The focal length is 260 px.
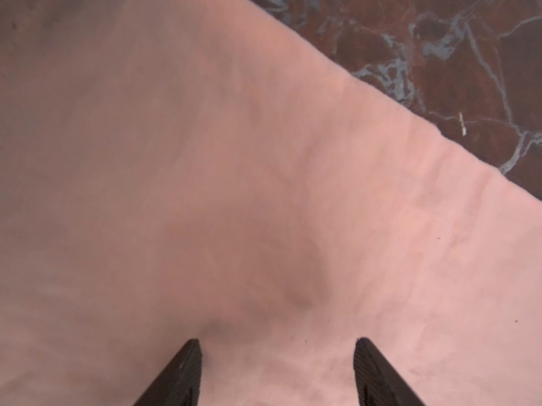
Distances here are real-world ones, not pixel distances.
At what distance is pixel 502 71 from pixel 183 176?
0.188m

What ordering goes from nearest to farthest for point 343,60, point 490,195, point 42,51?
point 42,51 < point 343,60 < point 490,195

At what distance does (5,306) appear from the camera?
0.269 feet

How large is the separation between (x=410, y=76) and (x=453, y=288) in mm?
105

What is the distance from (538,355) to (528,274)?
49mm

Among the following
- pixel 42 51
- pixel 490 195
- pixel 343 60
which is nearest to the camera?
pixel 42 51

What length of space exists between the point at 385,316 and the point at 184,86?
12.8 cm

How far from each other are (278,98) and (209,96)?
0.028 metres

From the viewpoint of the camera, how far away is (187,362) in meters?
0.081

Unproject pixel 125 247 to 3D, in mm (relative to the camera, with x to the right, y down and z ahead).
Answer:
(-51, 15, 91)

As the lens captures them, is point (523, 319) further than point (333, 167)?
Yes

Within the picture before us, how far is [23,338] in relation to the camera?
0.083 metres

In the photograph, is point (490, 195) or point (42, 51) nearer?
point (42, 51)

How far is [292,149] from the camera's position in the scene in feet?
0.358

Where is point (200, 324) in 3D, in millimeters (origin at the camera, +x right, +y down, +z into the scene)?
(-27, 43, 98)

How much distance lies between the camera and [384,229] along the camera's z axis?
0.397 feet

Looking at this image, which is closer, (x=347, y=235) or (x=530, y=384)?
(x=347, y=235)

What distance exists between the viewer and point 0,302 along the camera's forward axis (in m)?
0.082

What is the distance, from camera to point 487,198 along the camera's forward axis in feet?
0.464

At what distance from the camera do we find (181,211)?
0.315ft

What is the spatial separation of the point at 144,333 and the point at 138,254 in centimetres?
2.7

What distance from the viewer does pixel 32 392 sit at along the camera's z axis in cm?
8.3

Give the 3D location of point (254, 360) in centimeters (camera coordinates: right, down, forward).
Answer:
(-0.6, 6.0, 10.3)
